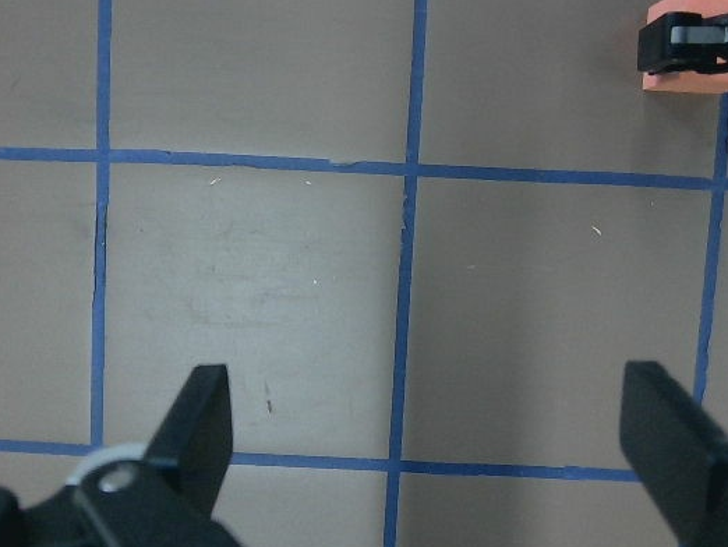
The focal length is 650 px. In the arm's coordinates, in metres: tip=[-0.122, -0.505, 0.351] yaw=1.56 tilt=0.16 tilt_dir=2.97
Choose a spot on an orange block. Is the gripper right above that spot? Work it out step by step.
Orange block: at (699, 0)
Spot straight below the gripper: (393, 244)
Offset right in the image ≈ 0.208 m
Offset up in the image ≈ 0.167 m
Image right, in the arm's axes = (cos(yaw), sin(yaw)) = (cos(1.56), sin(1.56)) = (0.011, 1.000)
Image up, in the arm's axes = (-sin(yaw), cos(yaw)) = (-1.000, 0.011)
Move = offset right × image right + offset up × image up = 0.208 × (0.011, 1.000) + 0.167 × (-1.000, 0.011) = (-0.165, 0.210) m
New position = tip + move = (-0.122, -0.505) + (-0.165, 0.210) = (-0.287, -0.295) m
Distance to move = √((-0.165)² + 0.210²) = 0.267 m
Lined up (within 0.02 m)? 0.267 ≥ 0.02, so no
